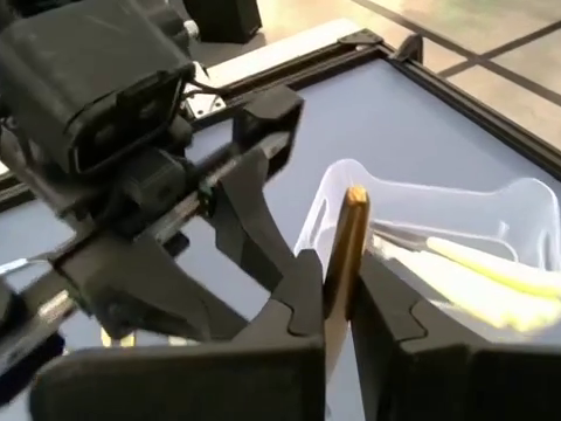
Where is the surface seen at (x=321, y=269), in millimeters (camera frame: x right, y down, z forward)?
(10, 14, 90)

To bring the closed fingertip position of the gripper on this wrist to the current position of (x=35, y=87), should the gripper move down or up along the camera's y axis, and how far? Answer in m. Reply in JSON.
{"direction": "up", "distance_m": 0.053}

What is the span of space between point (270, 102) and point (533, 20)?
9.069ft

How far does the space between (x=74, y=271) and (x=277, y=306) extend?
0.307 feet

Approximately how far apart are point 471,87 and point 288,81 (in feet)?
5.41

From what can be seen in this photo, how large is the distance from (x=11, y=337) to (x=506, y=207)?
1.199ft

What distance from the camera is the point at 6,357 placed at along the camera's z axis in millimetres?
125

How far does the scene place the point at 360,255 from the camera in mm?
87

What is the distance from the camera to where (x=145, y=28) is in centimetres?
12.4

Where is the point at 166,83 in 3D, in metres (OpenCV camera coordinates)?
(-0.038, -0.042, 0.128)

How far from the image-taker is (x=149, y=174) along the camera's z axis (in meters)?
0.15

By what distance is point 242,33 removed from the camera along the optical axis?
8.625 feet

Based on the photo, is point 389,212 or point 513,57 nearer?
point 389,212

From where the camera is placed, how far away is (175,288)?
141 millimetres

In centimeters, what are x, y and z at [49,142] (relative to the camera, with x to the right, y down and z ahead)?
(-7.3, -2.2, 12.3)

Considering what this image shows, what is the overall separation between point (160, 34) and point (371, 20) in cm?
287.6

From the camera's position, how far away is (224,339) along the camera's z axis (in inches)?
5.50

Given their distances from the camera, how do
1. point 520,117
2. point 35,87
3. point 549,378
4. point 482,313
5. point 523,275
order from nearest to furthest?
point 549,378
point 35,87
point 482,313
point 523,275
point 520,117

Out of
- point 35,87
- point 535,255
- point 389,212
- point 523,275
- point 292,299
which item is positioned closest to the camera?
point 292,299

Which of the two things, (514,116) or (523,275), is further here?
(514,116)

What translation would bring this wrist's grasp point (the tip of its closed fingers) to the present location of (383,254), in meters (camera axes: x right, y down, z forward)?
(0.082, 0.023, 0.246)

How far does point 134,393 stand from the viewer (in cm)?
3.6

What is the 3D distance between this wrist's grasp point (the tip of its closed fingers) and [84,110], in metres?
0.09

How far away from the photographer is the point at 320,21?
275.2 centimetres

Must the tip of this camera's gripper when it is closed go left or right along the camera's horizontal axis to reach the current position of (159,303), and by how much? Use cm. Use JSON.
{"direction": "left", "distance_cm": 5.8}

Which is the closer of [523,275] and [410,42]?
[523,275]

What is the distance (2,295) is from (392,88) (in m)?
0.57
